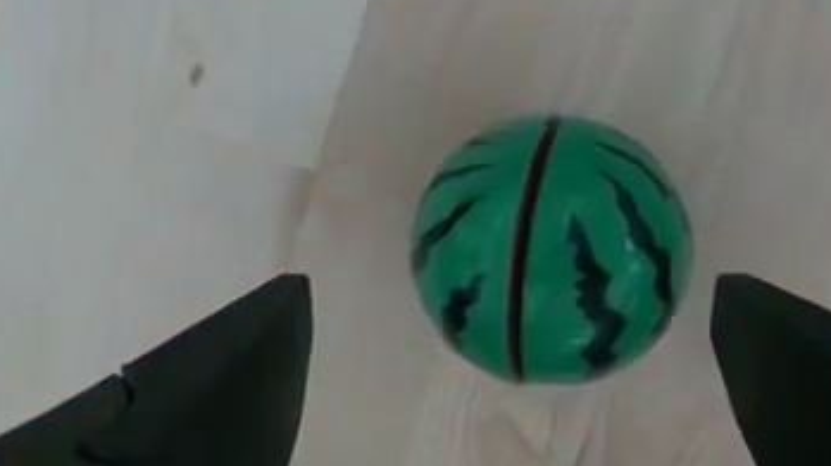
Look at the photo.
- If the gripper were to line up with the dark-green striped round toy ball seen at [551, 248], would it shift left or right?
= right
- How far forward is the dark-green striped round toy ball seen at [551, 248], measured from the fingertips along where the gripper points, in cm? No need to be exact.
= 5
